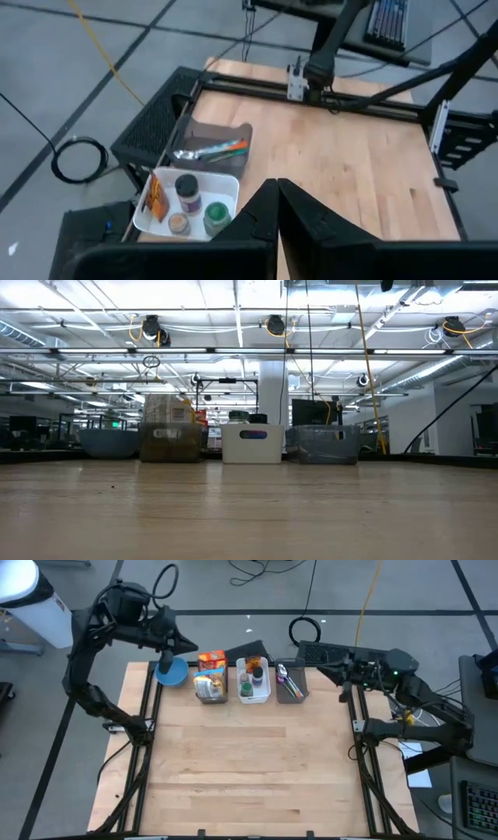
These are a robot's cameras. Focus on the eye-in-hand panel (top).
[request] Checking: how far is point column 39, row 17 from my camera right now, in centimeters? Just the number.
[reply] 269.0
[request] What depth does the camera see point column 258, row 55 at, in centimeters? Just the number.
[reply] 247.4
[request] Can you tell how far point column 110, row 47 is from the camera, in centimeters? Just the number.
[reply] 242.4
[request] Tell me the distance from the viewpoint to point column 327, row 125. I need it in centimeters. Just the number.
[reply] 77.4
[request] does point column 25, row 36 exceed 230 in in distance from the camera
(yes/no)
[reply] No
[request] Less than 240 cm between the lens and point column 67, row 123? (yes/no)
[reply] Yes
